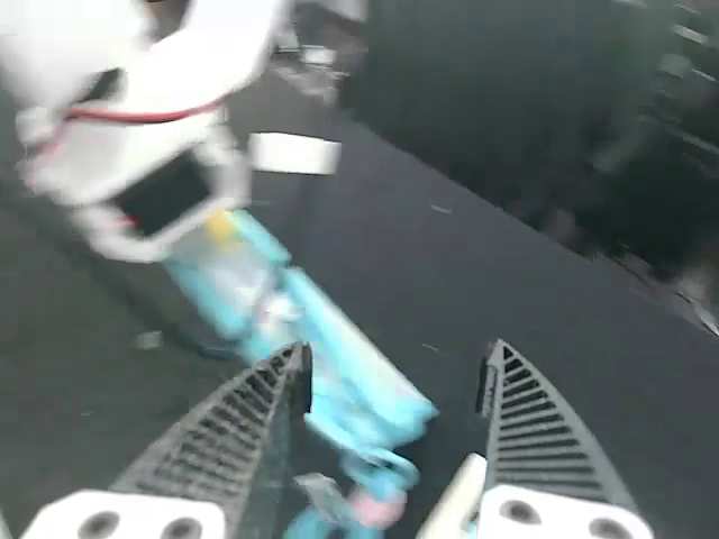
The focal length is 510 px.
Report the depth value at the spot at (79, 316).
Answer:
367 mm.
Determine whether the spot at (662, 376) is located at a distance greater than 200 mm from the camera. True or false?
Answer:
True.
In the actual world, the spot at (107, 462) is how far from the spot at (188, 407)?
Answer:
54 mm.
I'd like the distance from the camera to the spot at (637, 473).
Answer:
345 mm.
How far from the camera would you say the spot at (691, 376) is?
Answer:
408 mm.
